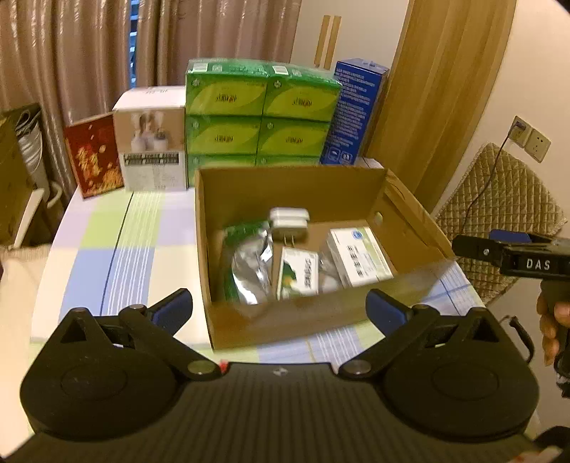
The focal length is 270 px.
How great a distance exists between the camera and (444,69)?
22.49 inches

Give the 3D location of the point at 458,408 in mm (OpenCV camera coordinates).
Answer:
(39, 40, 38)

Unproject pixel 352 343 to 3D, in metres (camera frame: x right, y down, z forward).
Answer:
(0.105, 0.169, 0.350)

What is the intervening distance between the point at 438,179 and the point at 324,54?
2.201 ft

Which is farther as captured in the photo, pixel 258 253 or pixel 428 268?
pixel 258 253

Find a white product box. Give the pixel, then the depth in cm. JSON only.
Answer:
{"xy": [151, 142], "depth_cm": 42.4}

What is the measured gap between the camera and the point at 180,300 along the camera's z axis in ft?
0.38

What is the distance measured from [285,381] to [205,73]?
1.402ft

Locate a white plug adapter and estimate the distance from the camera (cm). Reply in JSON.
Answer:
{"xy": [288, 221], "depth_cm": 41.9}

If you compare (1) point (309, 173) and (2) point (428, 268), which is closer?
(2) point (428, 268)

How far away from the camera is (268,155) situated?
50.9 centimetres

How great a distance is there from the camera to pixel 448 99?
0.66m

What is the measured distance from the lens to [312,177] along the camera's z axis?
425 mm

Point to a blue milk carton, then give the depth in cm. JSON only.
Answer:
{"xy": [356, 110], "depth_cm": 47.1}

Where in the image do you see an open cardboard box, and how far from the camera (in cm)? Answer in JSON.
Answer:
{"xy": [285, 185], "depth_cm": 42.1}

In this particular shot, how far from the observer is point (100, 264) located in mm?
360

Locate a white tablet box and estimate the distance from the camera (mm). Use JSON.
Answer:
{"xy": [360, 256], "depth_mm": 381}

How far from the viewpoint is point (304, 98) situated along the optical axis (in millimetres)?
430

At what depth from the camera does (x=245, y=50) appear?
1129 millimetres

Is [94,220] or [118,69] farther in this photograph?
[118,69]

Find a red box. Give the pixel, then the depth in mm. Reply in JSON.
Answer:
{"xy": [94, 156], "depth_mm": 400}

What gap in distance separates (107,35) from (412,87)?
1.39 metres

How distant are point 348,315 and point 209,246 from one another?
0.797 ft
